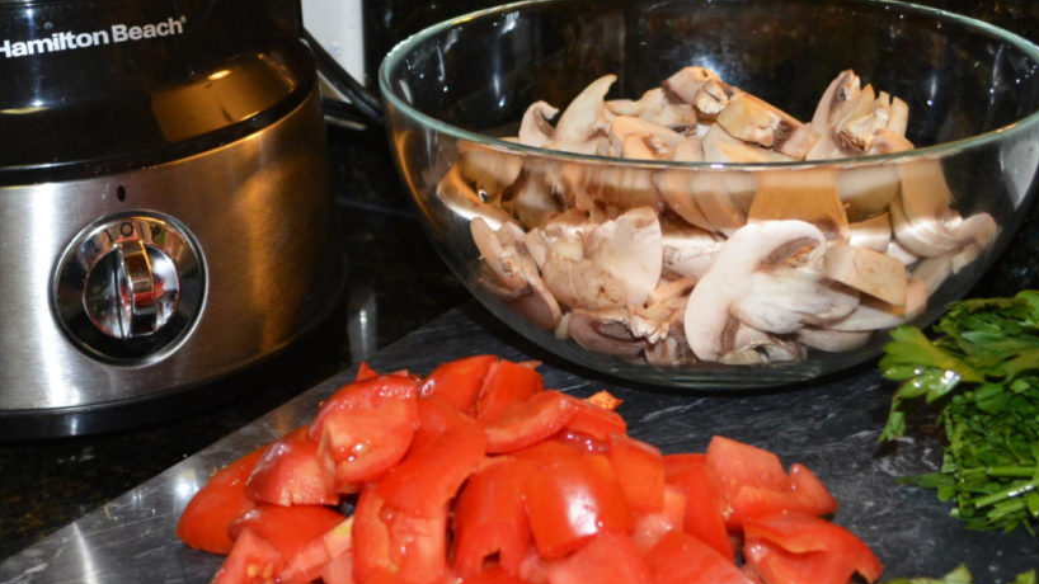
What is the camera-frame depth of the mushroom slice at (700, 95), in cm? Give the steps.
Edge pixels: (675, 72), (722, 109)
Actual span parallel to the image plane ≈ 3.0 cm
Apparent span = √((722 − 675)² + (109 − 72)²) = 60 px
Focal length ≈ 1720 px
Depth = focal length × actual span ÷ apparent span = 1720 × 3.0 ÷ 60 = 86.0 cm
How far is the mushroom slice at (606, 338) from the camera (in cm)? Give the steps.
Edge pixels: (559, 323), (646, 345)
Actual span parallel to the image plane ≈ 4.1 cm
Apparent span = √((646 − 559)² + (345 − 323)²) = 90 px
Depth = focal length × actual span ÷ apparent span = 1720 × 4.1 ÷ 90 = 78.4 cm
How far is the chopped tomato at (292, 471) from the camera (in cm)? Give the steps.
Edge pixels: (246, 493), (338, 493)
Actual span parallel to the image plane ≈ 3.8 cm
Apparent span = 338 − 246 = 92 px
Depth = focal length × actual span ÷ apparent span = 1720 × 3.8 ÷ 92 = 71.0 cm
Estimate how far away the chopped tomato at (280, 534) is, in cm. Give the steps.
Edge pixels: (229, 527), (343, 515)
Actual span parallel to the image plane ≈ 4.6 cm
Apparent span = √((343 − 229)² + (527 − 515)²) = 115 px
Depth = focal length × actual span ÷ apparent span = 1720 × 4.6 ÷ 115 = 68.8 cm
